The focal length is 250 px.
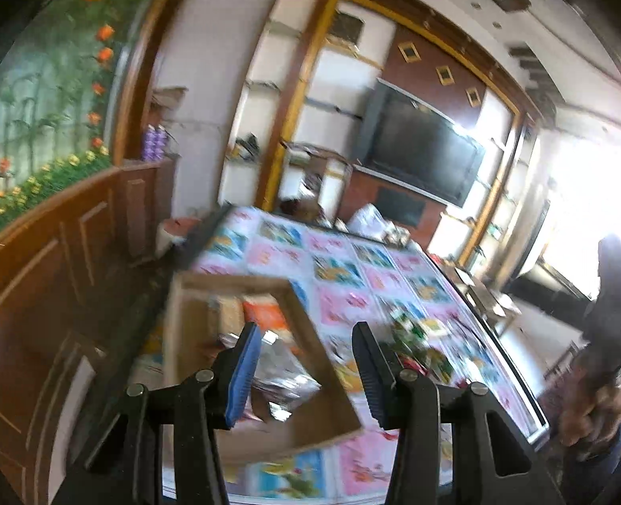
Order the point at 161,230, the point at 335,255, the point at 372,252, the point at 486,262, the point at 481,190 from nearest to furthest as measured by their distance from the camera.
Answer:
the point at 335,255 < the point at 372,252 < the point at 161,230 < the point at 481,190 < the point at 486,262

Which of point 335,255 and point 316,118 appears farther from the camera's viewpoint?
point 316,118

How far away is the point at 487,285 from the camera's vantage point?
254.3 centimetres

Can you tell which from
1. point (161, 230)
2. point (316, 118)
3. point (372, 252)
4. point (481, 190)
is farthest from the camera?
point (481, 190)

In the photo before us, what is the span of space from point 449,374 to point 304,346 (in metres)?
0.27

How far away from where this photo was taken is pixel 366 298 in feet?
1.77

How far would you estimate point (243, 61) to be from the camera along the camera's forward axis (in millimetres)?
1260

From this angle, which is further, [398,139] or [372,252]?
[398,139]

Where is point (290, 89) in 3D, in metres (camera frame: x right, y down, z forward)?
(-0.130, -1.086, 1.367)

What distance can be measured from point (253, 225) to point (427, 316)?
530 millimetres

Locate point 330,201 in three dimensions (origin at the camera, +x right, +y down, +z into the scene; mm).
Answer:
(156, -401, 1886)

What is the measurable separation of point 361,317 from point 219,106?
1658 millimetres

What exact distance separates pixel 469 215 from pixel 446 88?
1.31 m

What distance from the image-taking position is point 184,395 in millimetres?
62

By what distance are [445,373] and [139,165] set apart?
1.59 meters

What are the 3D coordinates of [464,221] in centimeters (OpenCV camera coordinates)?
(161.1, -33.9, 218.5)

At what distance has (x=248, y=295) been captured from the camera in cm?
39.7

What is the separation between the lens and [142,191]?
3.842ft

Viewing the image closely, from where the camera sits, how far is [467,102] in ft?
5.15

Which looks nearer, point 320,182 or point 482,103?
point 320,182

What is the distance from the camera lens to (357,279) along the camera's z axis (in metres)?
0.61

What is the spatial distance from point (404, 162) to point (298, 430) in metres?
1.86

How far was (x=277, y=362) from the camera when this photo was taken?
0.26m
